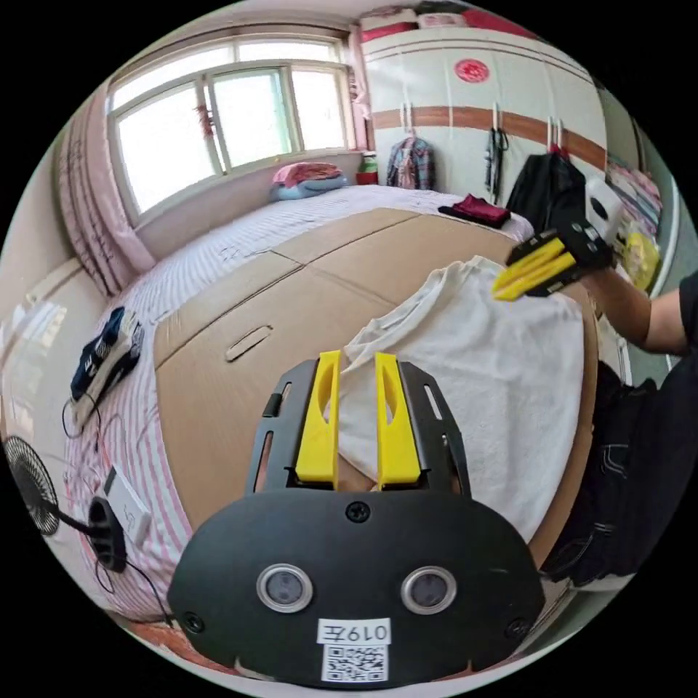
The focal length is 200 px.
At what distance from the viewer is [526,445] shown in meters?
0.15

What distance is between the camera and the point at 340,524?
44 millimetres

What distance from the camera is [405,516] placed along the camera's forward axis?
45 millimetres
